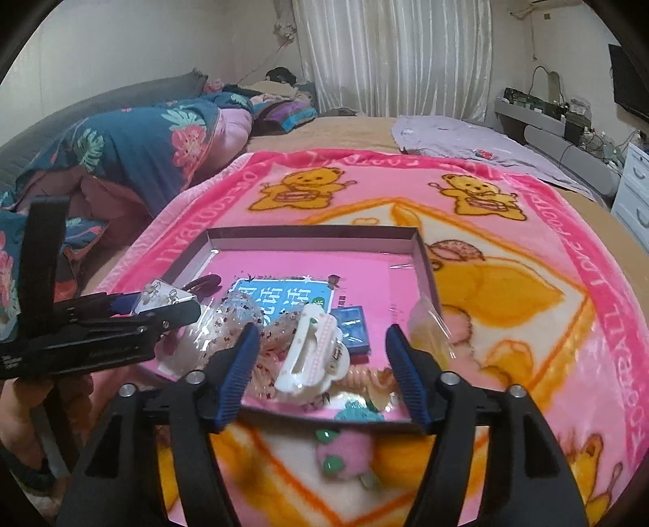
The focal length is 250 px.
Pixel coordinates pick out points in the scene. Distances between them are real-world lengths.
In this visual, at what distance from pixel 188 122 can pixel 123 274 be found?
15.49 inches

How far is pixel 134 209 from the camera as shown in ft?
1.51

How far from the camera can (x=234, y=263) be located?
12.94 inches

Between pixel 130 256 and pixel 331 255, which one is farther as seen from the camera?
pixel 130 256

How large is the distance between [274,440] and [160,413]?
0.410 ft

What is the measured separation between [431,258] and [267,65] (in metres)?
2.79

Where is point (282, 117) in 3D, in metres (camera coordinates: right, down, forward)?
(-0.203, -0.759, 1.092)

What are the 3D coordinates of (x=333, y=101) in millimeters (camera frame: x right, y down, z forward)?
(122, -1745, 2205)

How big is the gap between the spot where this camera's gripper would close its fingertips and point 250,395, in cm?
8.6

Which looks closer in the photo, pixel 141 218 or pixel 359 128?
pixel 141 218

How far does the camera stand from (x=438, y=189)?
451mm

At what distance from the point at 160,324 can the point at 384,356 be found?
0.18 m

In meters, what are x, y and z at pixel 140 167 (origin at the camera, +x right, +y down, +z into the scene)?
(-0.375, -0.206, 0.383)

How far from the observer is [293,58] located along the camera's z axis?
1942mm

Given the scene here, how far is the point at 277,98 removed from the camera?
1.72 m

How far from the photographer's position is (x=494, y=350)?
18.7 cm

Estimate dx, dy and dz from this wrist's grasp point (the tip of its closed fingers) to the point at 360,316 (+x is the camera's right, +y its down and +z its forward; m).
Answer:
(0.032, 0.006, 0.079)

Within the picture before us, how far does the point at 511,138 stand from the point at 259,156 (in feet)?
8.93

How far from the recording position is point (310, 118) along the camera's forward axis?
133.0 cm

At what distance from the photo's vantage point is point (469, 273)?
271mm

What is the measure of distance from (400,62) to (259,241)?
2.58m

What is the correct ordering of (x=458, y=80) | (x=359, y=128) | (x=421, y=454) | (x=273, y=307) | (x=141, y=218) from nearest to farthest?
(x=421, y=454)
(x=273, y=307)
(x=141, y=218)
(x=359, y=128)
(x=458, y=80)

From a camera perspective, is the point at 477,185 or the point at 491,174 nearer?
the point at 477,185

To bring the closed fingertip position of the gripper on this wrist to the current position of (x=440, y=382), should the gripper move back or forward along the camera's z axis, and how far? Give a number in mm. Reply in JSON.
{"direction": "back", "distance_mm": 53}

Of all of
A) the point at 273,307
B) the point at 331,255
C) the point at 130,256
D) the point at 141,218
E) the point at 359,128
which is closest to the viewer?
the point at 273,307

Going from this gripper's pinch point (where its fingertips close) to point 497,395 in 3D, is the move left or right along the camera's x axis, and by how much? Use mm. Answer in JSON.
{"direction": "right", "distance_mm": 67}

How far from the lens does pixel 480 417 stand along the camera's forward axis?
0.06 metres
